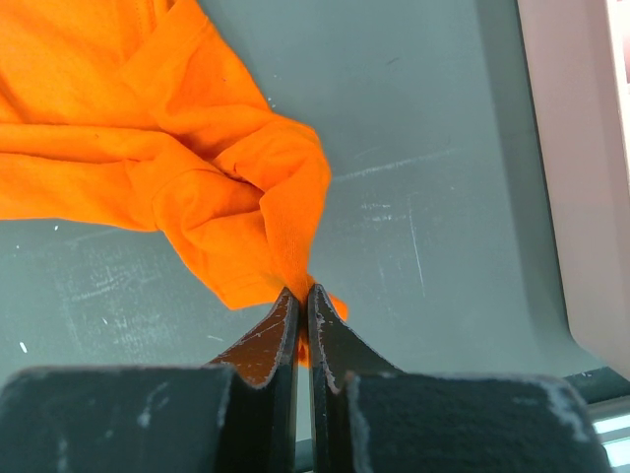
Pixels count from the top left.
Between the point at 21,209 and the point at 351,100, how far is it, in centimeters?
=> The estimated distance from the point at 21,209 to the point at 351,100 is 21.7 cm.
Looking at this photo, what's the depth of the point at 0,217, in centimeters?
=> In camera coordinates, the point at 0,217 has a depth of 23.4 cm.
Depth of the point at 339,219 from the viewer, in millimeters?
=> From the viewpoint of this photo, the point at 339,219 is 266 mm away.
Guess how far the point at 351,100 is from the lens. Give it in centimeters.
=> The range from the camera to the point at 351,100 is 25.6 cm.
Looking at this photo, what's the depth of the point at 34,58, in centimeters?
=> The z-distance from the camera to the point at 34,58 is 23.9 cm.
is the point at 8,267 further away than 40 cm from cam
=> Nope
